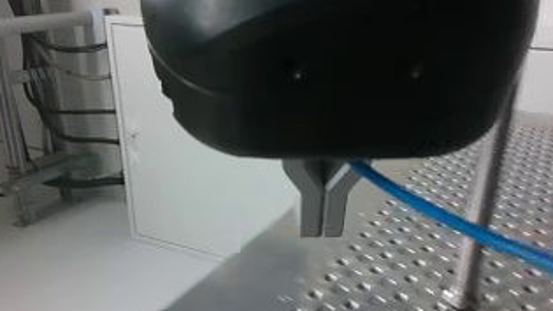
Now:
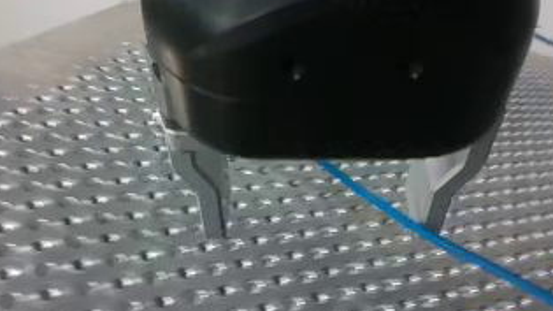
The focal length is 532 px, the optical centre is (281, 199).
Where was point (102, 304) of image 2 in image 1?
out of view
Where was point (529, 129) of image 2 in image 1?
out of view
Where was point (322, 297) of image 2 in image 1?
out of view
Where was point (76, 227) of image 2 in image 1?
out of view
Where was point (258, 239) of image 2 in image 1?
out of view
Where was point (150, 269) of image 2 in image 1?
out of view
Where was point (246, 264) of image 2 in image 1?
out of view
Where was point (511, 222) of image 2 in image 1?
out of view
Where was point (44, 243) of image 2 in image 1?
out of view
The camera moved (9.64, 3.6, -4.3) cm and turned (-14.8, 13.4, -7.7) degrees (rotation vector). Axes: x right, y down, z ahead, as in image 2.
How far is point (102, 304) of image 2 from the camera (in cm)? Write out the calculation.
In image 1: out of view, so can't triangulate
Depth by eye ≈ 21.7 cm
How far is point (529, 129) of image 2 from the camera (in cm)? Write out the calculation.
In image 1: out of view, so can't triangulate
Depth by eye ≈ 47.8 cm
